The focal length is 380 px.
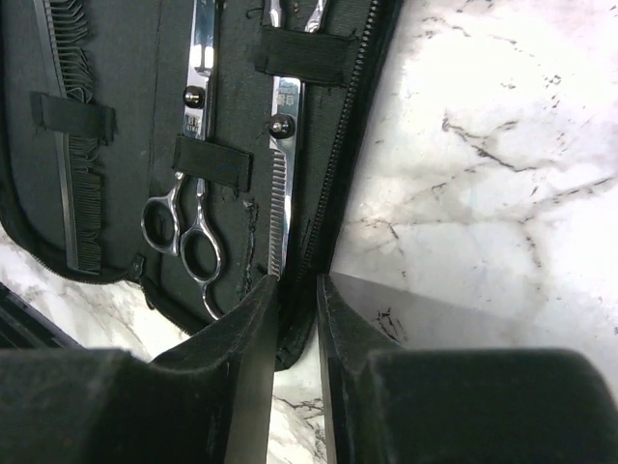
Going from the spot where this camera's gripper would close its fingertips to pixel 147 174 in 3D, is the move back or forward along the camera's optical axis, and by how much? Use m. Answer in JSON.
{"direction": "forward", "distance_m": 0.034}

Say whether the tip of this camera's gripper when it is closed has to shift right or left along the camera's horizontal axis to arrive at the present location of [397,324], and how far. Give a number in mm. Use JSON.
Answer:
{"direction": "right", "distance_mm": 37}

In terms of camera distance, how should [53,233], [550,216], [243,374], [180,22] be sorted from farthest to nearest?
[53,233], [180,22], [550,216], [243,374]

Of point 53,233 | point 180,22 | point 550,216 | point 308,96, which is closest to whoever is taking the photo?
point 550,216

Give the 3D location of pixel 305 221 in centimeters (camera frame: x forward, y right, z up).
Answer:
(14.2, -0.2, 0.5)

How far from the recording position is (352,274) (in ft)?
0.474

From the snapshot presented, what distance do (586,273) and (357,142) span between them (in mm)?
78

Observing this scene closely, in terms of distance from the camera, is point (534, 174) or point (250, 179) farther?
point (250, 179)

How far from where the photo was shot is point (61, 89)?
0.189 meters

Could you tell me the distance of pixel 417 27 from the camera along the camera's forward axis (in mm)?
115

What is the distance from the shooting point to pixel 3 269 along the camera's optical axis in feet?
1.085

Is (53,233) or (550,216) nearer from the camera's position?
(550,216)

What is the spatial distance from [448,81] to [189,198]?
0.117 m

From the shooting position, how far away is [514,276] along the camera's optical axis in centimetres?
11.5

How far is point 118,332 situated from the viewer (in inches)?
9.73

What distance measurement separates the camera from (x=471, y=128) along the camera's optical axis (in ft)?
0.370

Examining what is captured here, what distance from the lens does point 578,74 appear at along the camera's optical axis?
0.319ft

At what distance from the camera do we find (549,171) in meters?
0.105

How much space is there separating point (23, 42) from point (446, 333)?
9.85 inches

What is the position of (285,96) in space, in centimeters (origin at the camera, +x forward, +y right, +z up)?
(13.2, -0.9, 4.8)

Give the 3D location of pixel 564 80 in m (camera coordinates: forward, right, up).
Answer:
(0.099, 0.067, 0.040)

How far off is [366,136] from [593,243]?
0.074 metres

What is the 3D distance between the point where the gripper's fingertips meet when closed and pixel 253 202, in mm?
37

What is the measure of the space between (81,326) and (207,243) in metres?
0.168

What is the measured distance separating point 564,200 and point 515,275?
1.01 inches

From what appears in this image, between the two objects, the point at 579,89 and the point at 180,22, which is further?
the point at 180,22

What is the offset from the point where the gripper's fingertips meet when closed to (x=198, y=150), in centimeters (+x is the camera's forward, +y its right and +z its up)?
(1.0, -4.1, 5.5)
